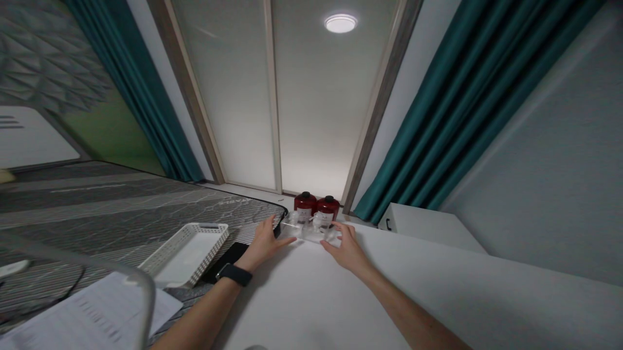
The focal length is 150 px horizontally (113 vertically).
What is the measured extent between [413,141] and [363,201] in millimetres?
745

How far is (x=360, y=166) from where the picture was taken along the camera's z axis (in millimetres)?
1252

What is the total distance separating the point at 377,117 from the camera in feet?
3.288

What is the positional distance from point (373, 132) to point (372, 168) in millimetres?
343

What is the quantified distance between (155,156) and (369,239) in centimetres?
279.4

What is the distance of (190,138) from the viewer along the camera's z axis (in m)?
1.736

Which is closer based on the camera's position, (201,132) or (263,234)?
(263,234)

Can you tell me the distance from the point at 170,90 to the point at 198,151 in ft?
2.540

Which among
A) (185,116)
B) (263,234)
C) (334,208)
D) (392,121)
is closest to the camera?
(263,234)

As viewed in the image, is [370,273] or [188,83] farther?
[188,83]

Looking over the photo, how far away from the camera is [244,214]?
2.724 ft

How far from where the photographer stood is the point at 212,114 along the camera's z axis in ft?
5.049

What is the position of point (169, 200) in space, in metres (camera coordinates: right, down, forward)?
(-0.863, 0.185, 0.932)

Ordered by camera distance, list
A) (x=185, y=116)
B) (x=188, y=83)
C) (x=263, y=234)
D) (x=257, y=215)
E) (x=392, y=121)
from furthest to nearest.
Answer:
(x=185, y=116) → (x=188, y=83) → (x=392, y=121) → (x=257, y=215) → (x=263, y=234)

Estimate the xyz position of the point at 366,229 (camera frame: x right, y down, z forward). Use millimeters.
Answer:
(185, 233, 509)

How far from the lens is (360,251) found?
0.342 m

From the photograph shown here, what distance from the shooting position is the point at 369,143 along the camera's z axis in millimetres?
1115

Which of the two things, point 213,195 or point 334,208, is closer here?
point 334,208

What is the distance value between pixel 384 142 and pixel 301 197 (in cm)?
85.5

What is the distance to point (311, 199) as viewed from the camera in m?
0.490

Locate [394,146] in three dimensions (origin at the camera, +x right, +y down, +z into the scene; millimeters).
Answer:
(530, -256, 970)

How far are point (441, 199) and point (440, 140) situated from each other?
1.876 feet

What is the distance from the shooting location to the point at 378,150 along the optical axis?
108.4cm
